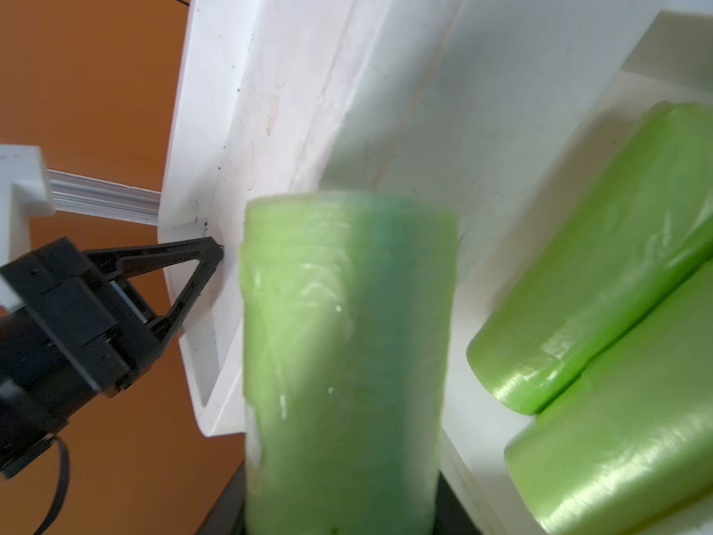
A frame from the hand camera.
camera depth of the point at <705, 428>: 11 centimetres.
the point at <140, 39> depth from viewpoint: 35 centimetres.
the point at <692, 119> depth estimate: 13 centimetres.
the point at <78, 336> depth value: 14 centimetres.
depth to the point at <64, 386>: 15 centimetres.
